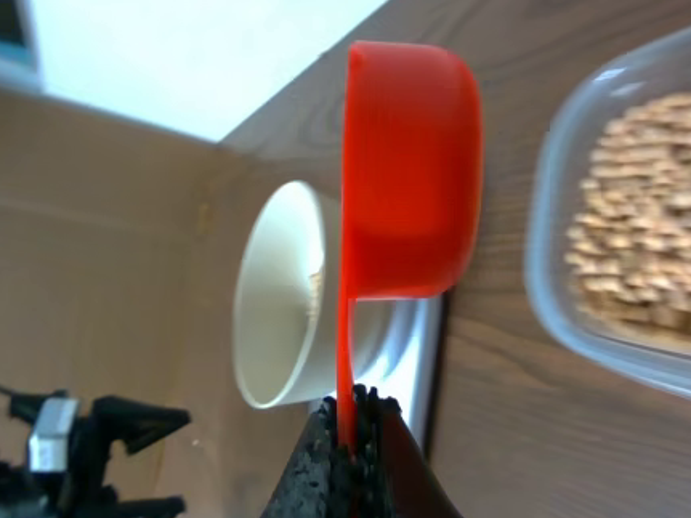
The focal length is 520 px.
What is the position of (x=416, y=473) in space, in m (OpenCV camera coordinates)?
(0.009, 0.028, 0.067)

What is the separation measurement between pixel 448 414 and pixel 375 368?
5.8 centimetres

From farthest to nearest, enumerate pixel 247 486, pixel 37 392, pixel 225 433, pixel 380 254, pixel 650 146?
pixel 37 392, pixel 225 433, pixel 247 486, pixel 650 146, pixel 380 254

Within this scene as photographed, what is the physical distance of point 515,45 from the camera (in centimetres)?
35.3

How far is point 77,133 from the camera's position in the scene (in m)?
1.004

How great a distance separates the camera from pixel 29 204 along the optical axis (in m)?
0.975

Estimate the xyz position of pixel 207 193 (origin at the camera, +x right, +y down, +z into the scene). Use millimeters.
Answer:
(-295, -140, 1113)

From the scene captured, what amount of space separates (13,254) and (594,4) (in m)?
1.024

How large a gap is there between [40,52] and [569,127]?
2.898ft

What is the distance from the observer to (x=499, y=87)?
1.181ft

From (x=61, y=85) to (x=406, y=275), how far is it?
1036 millimetres

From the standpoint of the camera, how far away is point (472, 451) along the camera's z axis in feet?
1.048

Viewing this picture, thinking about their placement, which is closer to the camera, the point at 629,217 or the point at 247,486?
the point at 629,217

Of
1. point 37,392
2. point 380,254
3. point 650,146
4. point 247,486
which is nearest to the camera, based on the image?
point 380,254

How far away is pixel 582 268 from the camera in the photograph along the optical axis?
8.09 inches

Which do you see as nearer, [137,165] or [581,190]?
[581,190]

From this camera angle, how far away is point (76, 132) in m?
1.002

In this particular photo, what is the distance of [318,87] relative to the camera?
0.661m

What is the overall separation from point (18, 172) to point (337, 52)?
70.0 cm

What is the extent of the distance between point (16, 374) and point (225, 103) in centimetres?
64.1

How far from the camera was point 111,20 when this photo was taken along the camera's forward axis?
68.2 cm

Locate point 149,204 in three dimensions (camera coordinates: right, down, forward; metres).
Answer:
(-0.402, -0.112, 1.065)

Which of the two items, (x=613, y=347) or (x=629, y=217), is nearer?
(x=613, y=347)
